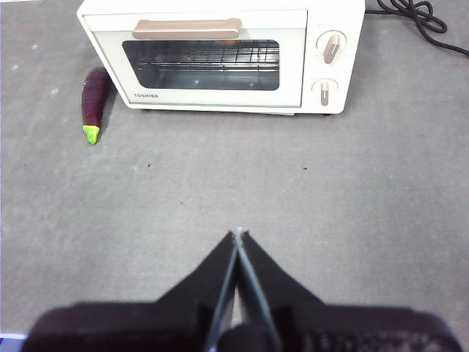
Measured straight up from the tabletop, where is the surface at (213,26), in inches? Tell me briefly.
Its height is 7 inches.
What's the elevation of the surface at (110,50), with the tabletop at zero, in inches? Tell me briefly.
It's 5 inches up.
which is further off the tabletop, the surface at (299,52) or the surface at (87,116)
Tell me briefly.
It's the surface at (299,52).
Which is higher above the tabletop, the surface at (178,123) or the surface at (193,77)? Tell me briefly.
It's the surface at (193,77).
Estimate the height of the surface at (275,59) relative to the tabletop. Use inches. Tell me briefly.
It's 5 inches up.
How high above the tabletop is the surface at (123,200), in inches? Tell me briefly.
Its height is 0 inches.
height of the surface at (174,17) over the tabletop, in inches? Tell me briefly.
Its height is 8 inches.
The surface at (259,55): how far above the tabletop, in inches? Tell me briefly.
Its height is 5 inches.
